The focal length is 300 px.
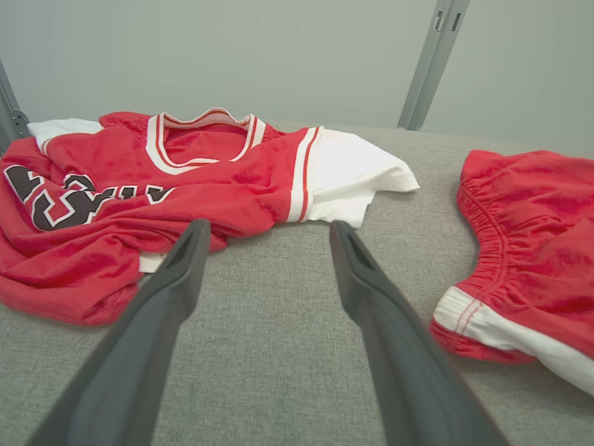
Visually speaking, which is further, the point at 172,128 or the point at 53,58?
the point at 53,58

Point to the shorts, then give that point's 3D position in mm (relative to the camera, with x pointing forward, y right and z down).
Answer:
[557,247], at (188, 152, 14)

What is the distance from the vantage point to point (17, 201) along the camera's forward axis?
0.189 meters

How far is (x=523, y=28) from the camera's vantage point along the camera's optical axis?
64.1 centimetres

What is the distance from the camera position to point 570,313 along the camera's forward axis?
17.0 centimetres

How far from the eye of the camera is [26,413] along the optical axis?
0.122 m

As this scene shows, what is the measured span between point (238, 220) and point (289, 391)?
102 mm

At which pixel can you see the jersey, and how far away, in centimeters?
(124, 204), 18.5 centimeters

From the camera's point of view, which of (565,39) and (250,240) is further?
(565,39)

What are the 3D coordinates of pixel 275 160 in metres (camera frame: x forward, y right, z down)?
(0.268, -0.019, -0.056)

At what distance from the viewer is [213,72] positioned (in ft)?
2.003

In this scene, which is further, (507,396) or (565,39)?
(565,39)

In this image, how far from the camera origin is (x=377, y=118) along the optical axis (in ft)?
2.430

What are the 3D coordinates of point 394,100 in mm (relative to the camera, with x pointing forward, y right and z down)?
(717, 227, -286)

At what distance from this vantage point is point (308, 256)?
211 millimetres

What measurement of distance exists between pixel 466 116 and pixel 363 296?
2.723 feet

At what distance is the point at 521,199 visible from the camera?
0.238 meters

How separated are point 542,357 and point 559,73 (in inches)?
32.92

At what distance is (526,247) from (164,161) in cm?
28.6
